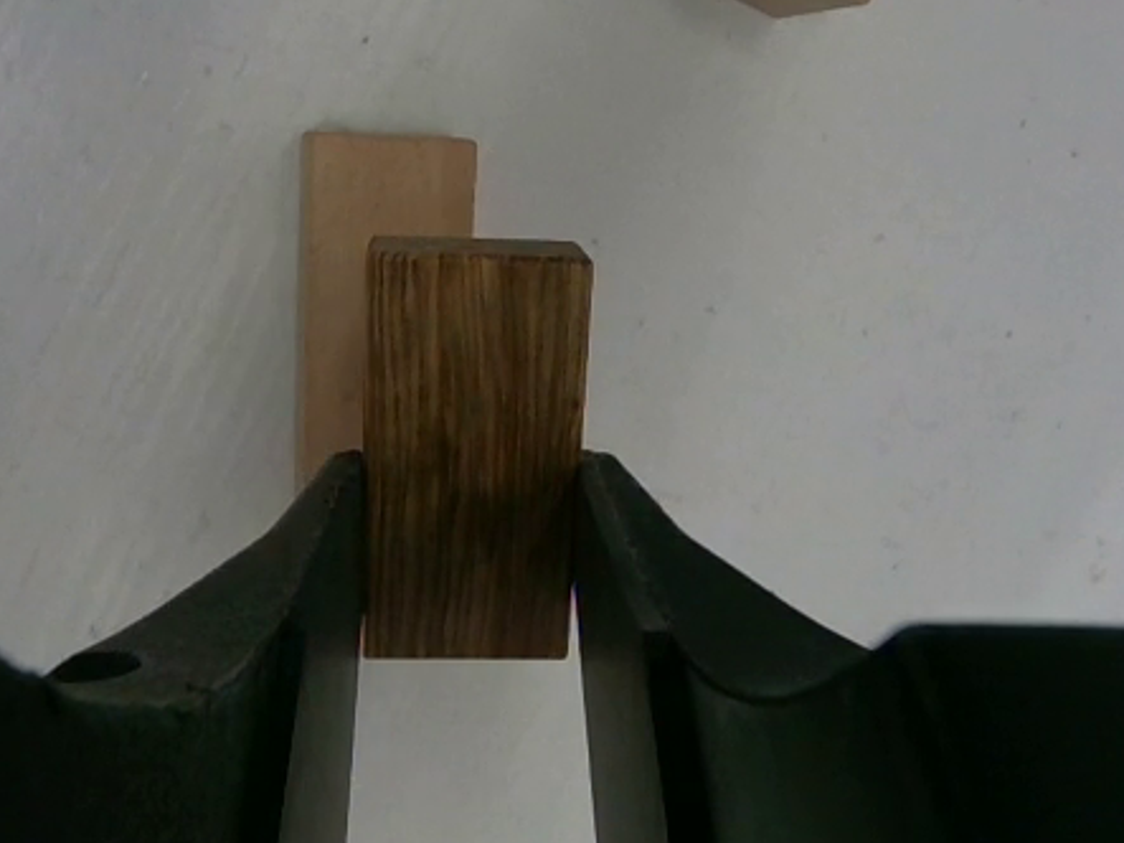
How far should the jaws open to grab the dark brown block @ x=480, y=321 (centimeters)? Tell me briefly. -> To grasp the dark brown block @ x=480, y=321, the gripper must open about 3.0 centimeters.
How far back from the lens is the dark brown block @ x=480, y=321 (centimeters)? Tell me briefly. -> In camera coordinates, the dark brown block @ x=480, y=321 has a depth of 13.5 centimeters.
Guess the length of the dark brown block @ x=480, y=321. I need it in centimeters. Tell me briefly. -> Measured along its longest side, the dark brown block @ x=480, y=321 is about 6.0 centimeters.
